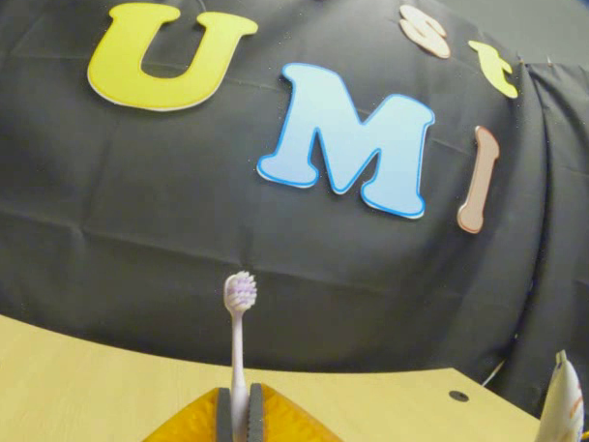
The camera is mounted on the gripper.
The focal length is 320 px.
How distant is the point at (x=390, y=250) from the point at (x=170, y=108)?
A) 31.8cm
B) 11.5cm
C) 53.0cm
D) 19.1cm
C
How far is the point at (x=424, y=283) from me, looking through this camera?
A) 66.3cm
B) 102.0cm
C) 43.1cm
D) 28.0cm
A
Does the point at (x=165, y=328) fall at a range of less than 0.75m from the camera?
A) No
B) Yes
B
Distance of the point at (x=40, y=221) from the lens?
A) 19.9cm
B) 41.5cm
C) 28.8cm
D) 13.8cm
B
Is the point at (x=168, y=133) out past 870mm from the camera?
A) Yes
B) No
B
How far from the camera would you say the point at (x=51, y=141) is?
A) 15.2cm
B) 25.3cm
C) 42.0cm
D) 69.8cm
C
